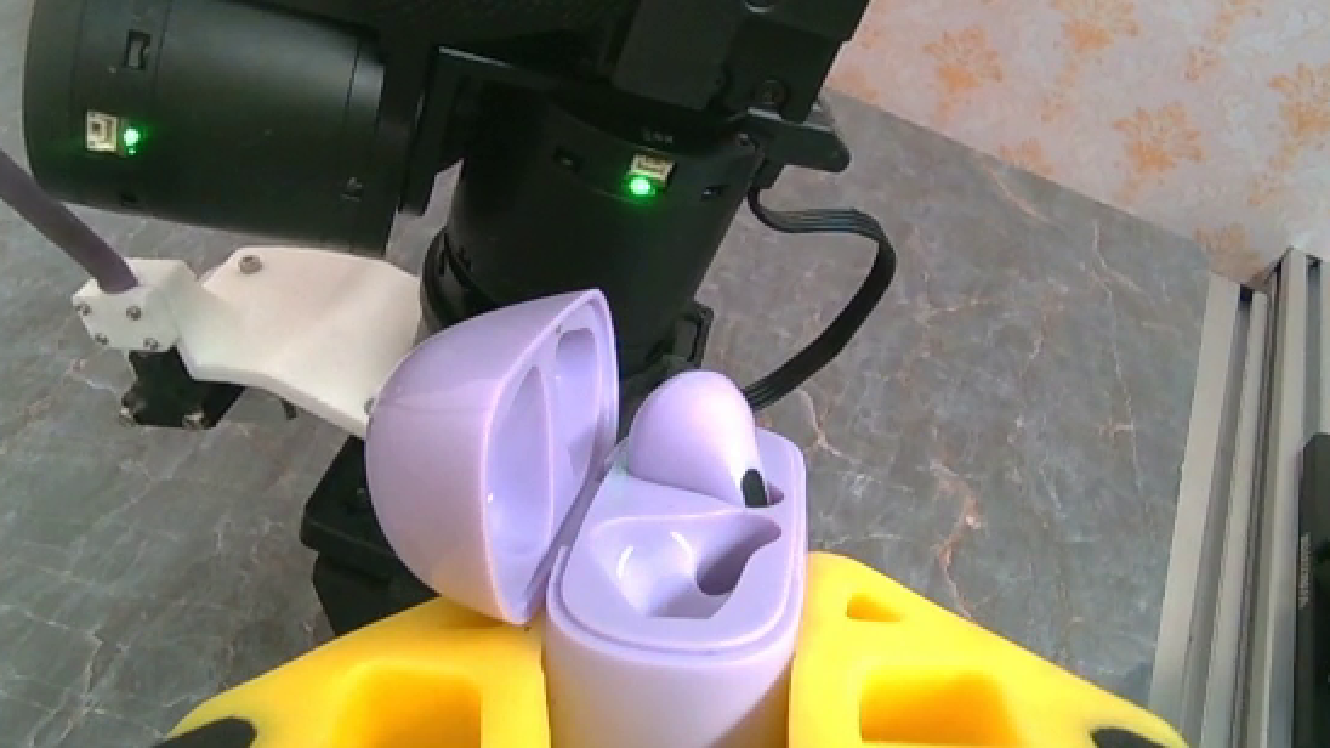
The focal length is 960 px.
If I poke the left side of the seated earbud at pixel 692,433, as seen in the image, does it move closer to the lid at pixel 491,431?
No.
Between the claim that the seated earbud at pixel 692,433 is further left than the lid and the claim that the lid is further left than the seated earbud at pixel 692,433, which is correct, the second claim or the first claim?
The second claim.
